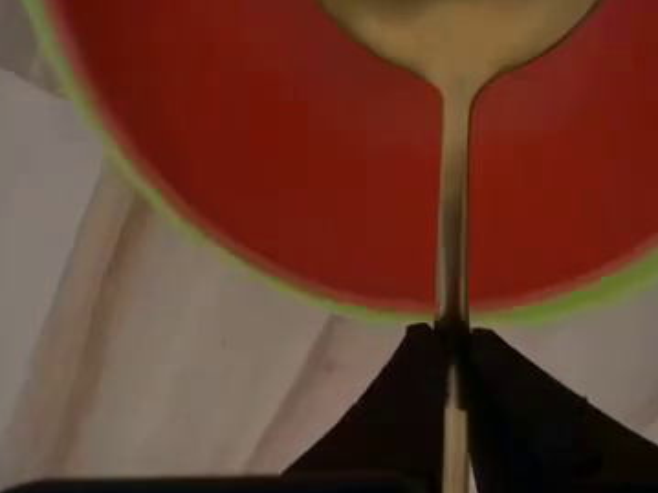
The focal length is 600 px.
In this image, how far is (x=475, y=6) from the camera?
13.8 centimetres

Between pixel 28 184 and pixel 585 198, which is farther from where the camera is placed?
pixel 28 184

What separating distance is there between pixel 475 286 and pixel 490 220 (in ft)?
0.065

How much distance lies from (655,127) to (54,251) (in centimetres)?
20.6

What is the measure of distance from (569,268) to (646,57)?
0.191ft

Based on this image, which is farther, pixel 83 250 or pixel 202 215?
pixel 83 250

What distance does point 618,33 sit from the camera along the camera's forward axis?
0.149 meters

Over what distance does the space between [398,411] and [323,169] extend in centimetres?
9.7

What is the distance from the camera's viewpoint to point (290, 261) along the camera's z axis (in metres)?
0.143

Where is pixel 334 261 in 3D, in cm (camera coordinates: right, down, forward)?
(0.2, 0.4, 14.6)

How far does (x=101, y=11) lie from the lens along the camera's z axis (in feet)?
0.424

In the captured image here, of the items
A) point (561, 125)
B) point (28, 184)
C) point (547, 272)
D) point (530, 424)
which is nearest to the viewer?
point (530, 424)

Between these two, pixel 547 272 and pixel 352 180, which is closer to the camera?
pixel 547 272

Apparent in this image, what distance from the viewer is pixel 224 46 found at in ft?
0.513

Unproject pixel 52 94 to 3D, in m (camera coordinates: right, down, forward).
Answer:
(-0.091, -0.050, 0.210)

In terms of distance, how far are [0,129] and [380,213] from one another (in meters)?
0.142

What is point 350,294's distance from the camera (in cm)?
14.2

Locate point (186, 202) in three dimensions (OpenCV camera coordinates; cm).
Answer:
(-3.1, -1.0, 13.7)

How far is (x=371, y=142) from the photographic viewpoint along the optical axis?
6.57 inches

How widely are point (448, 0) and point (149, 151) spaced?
0.077 metres

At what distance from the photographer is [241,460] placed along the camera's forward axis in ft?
0.854

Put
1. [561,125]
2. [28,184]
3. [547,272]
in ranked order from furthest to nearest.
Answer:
1. [28,184]
2. [561,125]
3. [547,272]

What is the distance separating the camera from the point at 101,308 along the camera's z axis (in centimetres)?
23.8
